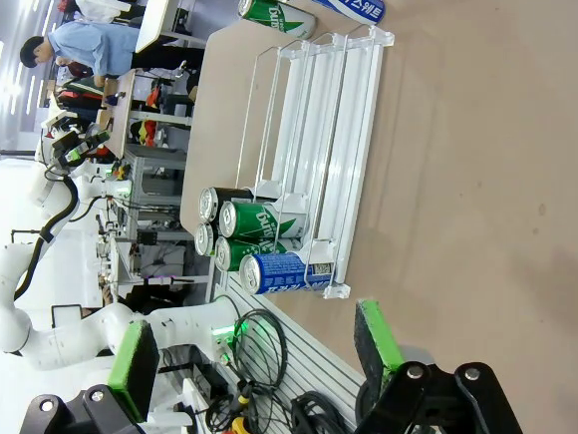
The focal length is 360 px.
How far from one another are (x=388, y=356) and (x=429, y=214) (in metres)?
0.34

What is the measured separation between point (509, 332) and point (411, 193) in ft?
0.68

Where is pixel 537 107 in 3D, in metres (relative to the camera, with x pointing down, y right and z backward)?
(-0.112, 0.255, -0.298)

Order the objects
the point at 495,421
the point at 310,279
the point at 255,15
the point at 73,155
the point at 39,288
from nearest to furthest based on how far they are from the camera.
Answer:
the point at 495,421, the point at 310,279, the point at 255,15, the point at 73,155, the point at 39,288

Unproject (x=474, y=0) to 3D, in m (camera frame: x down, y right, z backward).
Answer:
(-0.263, 0.227, -0.344)

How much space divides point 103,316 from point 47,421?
0.94m

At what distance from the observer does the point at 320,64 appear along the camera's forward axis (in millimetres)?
567

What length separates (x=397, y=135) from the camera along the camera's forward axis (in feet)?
1.48

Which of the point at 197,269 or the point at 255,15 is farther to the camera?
the point at 197,269

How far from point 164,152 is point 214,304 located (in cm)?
212.8

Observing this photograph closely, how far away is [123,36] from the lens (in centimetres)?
211.2

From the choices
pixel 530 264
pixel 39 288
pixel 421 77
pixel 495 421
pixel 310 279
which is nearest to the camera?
pixel 495 421

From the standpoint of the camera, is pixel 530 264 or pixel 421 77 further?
pixel 421 77

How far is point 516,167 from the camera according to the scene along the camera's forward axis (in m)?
0.32

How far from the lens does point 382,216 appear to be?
0.47 metres

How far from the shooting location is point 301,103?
603mm

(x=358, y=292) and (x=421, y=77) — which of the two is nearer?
(x=421, y=77)

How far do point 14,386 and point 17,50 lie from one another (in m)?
5.03

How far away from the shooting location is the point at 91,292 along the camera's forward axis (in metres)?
2.25

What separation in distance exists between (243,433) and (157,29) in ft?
6.10

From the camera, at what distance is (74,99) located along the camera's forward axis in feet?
11.04

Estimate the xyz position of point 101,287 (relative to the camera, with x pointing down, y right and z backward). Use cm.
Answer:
(50.5, -133.9, -231.5)

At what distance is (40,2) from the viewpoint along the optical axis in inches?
167.42
